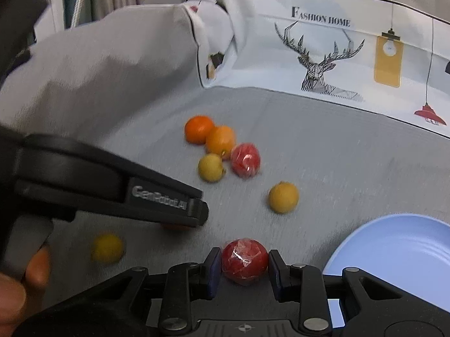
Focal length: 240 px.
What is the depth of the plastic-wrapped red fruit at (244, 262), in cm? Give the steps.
True size ≈ 2.8 cm
Edges: (244, 238), (244, 284)
Size in the image = 284 − 238 = 46 px
Depth = focal length × true size ÷ size in the image = 240 × 2.8 ÷ 46 = 14.6 cm
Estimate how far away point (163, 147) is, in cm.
28.3
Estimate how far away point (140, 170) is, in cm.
7.9
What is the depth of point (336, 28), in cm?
39.0
